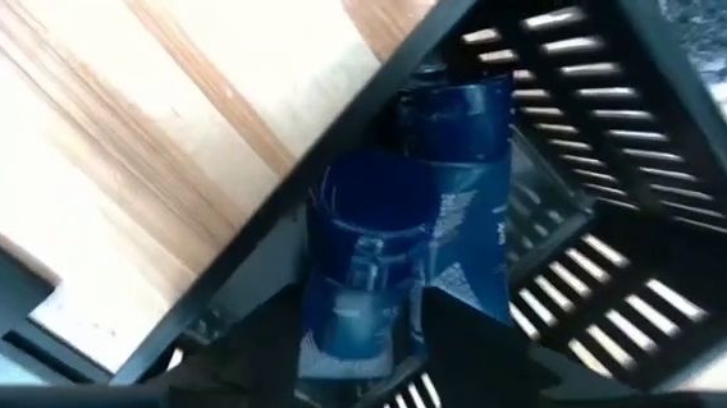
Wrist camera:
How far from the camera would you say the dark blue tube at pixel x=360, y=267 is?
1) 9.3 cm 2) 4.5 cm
1

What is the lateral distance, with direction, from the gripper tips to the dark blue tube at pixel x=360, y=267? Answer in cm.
Left: 0.2 cm

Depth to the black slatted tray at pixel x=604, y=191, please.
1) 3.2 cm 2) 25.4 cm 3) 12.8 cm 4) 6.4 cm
3

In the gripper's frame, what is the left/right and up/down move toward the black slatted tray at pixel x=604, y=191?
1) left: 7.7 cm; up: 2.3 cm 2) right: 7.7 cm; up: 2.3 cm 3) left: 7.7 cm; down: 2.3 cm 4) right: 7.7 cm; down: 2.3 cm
2

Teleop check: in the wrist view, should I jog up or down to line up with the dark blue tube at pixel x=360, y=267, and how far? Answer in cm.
Up: 1.5 cm

